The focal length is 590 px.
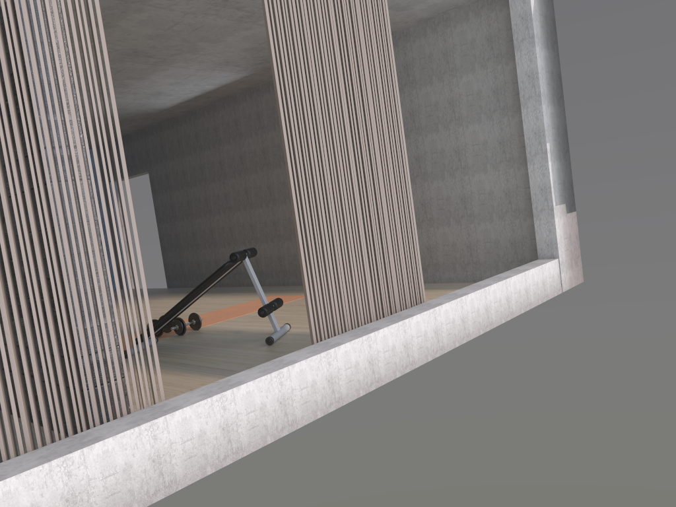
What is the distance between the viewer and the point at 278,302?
4.83 m

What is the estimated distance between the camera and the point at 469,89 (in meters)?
5.88

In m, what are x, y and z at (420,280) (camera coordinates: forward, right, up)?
(3.99, 0.56, -0.19)

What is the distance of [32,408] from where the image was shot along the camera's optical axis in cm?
215

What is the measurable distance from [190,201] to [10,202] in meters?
6.41

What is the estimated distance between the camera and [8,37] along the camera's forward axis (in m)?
2.15

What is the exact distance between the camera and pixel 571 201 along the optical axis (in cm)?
548

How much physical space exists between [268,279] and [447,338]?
4905mm

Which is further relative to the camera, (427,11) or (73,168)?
(427,11)

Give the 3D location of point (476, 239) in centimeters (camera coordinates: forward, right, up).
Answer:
(608, 144, 15)

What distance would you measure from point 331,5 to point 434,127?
2.95 metres

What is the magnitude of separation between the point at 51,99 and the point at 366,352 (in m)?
2.02

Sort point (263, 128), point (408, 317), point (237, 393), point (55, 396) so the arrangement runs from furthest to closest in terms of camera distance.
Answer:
point (263, 128) > point (408, 317) > point (237, 393) > point (55, 396)

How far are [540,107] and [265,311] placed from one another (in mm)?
2959

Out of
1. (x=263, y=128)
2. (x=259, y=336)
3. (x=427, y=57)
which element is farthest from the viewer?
(x=263, y=128)

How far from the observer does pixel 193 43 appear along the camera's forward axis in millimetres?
5729

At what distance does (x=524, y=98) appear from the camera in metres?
5.20

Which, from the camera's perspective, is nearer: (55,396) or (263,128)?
(55,396)

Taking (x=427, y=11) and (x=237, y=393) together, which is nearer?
(x=237, y=393)

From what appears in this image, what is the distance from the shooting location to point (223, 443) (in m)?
2.51

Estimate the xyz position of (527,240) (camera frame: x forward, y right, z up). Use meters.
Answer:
(5.71, 1.85, 0.13)

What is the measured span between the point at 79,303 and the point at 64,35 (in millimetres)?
1369

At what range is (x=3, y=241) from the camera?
2106 millimetres
